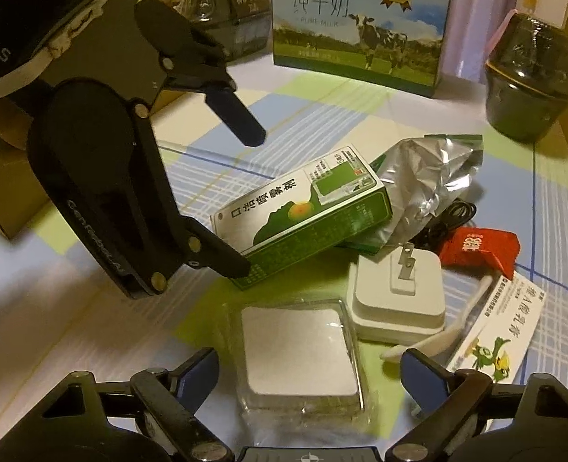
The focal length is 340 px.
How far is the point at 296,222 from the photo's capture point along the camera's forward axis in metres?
0.210

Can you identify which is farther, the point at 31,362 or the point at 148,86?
the point at 31,362

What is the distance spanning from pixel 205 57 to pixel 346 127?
238 mm

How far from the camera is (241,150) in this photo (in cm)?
36.1

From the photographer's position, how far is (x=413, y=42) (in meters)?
0.414

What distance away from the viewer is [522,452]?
0.139 feet

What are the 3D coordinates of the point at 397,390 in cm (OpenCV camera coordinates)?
(6.6, 9.2, 17.6)

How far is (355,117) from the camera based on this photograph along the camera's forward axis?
16.08 inches

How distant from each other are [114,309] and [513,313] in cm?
27.4

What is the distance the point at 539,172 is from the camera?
0.335 metres

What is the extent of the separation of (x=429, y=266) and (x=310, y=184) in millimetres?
95

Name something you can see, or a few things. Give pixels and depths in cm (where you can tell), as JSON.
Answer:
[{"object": "white spoon", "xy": [443, 335], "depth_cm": 17.7}, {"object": "milk carton box", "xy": [356, 28], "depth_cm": 44.2}, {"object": "clear square case", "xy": [301, 358]}, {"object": "dark wrapped pot", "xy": [530, 78], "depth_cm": 31.2}, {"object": "long white ointment box", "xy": [494, 339], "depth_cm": 16.7}, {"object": "silver foil pouch", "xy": [429, 179], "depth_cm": 26.4}]

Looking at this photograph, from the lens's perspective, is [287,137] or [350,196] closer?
[350,196]

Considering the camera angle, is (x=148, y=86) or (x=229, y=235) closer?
(x=148, y=86)

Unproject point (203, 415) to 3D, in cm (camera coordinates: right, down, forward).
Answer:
(-4.8, 10.2, 17.0)

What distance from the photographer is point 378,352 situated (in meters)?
0.196

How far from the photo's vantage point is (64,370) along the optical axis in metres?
0.187

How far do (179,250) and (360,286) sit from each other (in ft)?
0.360
